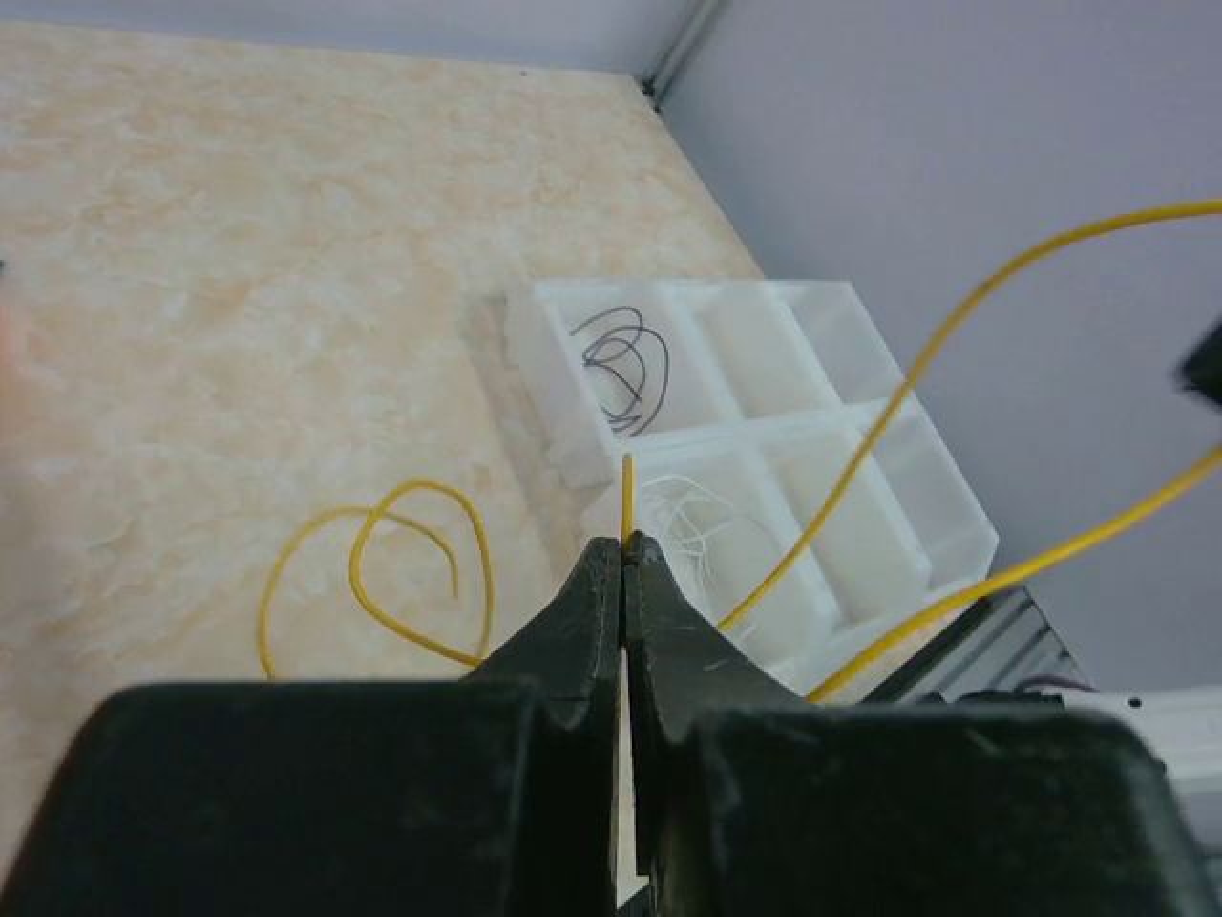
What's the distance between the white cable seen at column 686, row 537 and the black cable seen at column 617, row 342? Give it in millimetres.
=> 177 millimetres.
